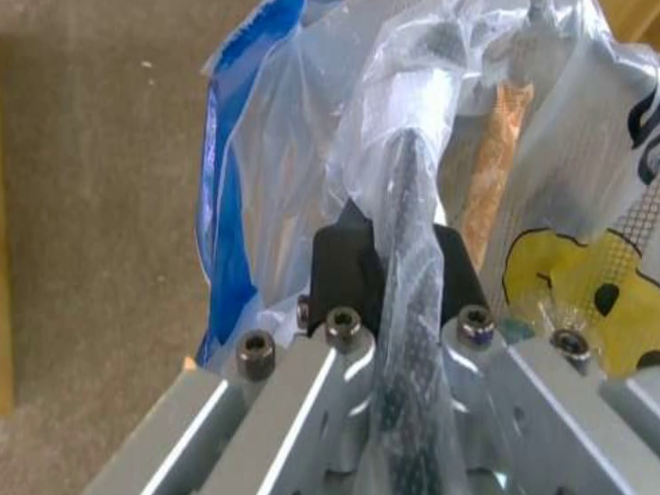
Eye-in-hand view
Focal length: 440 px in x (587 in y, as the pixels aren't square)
Question: So how much further back is the surface at (86,187) than the surface at (556,73), then?
Answer: Depth difference is 0.36 metres.

Question: the surface at (407,50) further than 0.05 metres from cam
(Y/N)
Answer: Y.

Question: Looking at this photo, what's the depth of the surface at (263,45)?
Answer: Maybe 0.16 metres.

Question: Does the camera see the surface at (655,308) from a shorter distance than the surface at (395,467)? (Y/N)
Answer: N.

Question: is the surface at (146,434) further away than 0.03 metres from cam
(Y/N)
Answer: Y.

Question: The surface at (395,467) from the surface at (655,308), distance?
Answer: Close to 0.19 metres.

